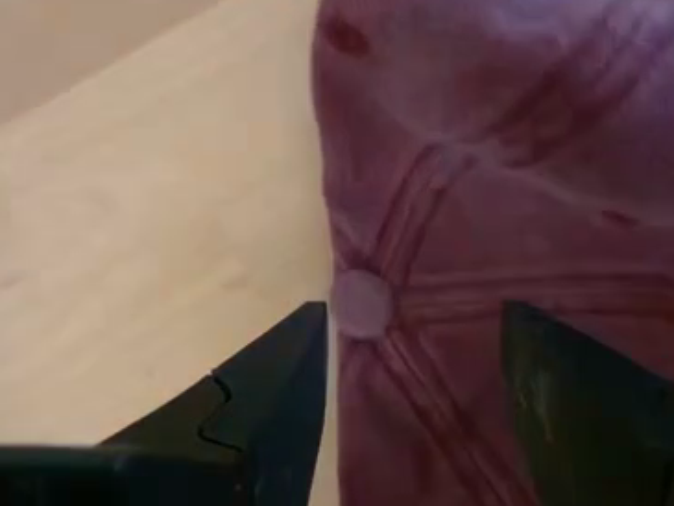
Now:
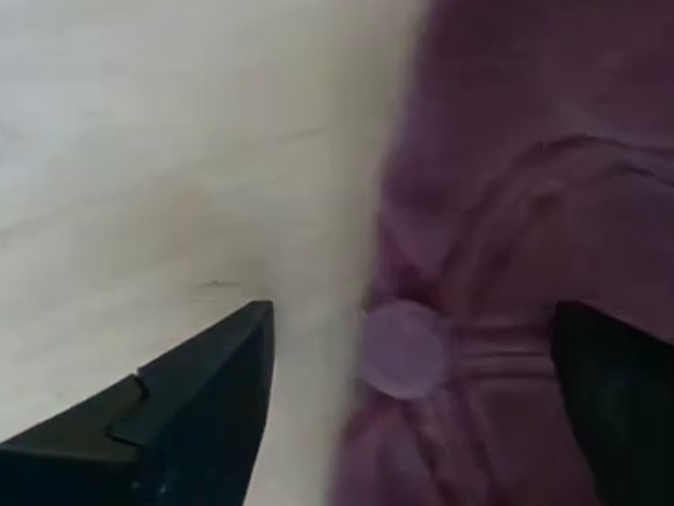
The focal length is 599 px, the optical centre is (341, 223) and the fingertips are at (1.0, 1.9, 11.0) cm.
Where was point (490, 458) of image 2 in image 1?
[447, 385]
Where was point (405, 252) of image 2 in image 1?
[350, 239]
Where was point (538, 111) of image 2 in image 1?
[408, 131]
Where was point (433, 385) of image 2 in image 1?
[382, 328]
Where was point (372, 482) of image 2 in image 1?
[361, 408]
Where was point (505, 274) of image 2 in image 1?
[423, 245]
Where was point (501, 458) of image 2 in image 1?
[455, 385]
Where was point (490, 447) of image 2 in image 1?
[445, 377]
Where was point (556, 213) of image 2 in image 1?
[449, 198]
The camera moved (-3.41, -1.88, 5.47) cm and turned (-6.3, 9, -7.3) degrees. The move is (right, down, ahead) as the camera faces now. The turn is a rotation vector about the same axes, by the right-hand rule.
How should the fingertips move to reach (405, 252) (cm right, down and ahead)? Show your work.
In image 1: (350, 239)
Lens distortion: small
With the camera's turn undone = (350, 239) rotated by (6.3, -9, 7.3) degrees = (257, 168)
Parallax in x = 257 - 405 = -148 px
Pixels from centre = 257 - 341 = -84 px
Depth = (focal length · move right - pixels from centre · move ahead) / parallax = (599 · (-3.41) - (-84) · 5.47) / (-148) = (-2042.59 - (-459.48)) / (-148) = -1583.11 / (-148) = 10.7 cm
Right of the camera = (x - centre x) · depth / focal length = (405 - 341) · 10.7 / 599 = 1.1 cm
Down from the camera = (y - centre y) · depth / focal length = (252 - 223) · 10.7 / 599 = 0.5 cm
From the fingertips = (right, down, depth) - fingertips = (1.1, 0.5, 10.7) - (1.0, 1.9, 11.0) = (0.1, -1.4, -0.3) cm
Between the fingers? maybe
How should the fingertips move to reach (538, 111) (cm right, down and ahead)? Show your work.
In image 1: (408, 131)
Lens distortion: small
With the camera's turn undone = (408, 131) rotated by (6.3, -9, 7.3) degrees = (330, 67)
Parallax in x = 330 - 538 = -208 px
Pixels from centre = 330 - 341 = -11 px
Depth = (focal length · move right - pixels from centre · move ahead) / parallax = (599 · (-3.41) - (-11) · 5.47) / (-208) = (-2042.59 - (-60.17)) / (-208) = -1982.42 / (-208) = 9.5 cm
Right of the camera = (x - centre x) · depth / focal length = (538 - 341) · 9.5 / 599 = 3.1 cm
Down from the camera = (y - centre y) · depth / focal length = (111 - 223) · 9.5 / 599 = -1.8 cm
From the fingertips = (right, down, depth) - fingertips = (3.1, -1.8, 9.5) - (1.0, 1.9, 11.0) = (2.1, -3.7, -1.5) cm
Between the fingers? no
